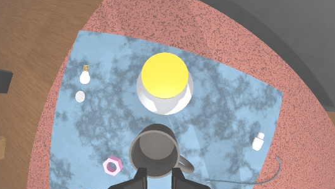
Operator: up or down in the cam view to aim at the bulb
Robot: up
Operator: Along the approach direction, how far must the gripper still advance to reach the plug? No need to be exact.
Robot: approximately 106 millimetres
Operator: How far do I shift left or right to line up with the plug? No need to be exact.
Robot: 193 millimetres right
